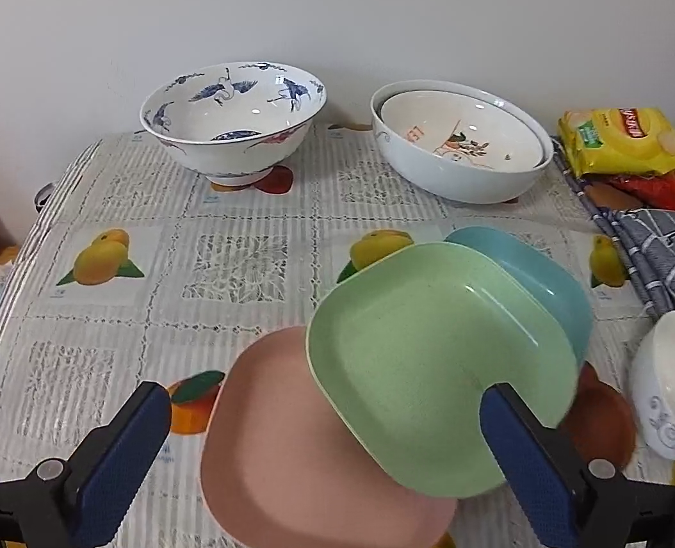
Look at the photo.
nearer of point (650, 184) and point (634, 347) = point (634, 347)
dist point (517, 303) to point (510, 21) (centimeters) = 37.6
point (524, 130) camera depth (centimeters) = 38.8
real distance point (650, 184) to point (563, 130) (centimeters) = 14.3
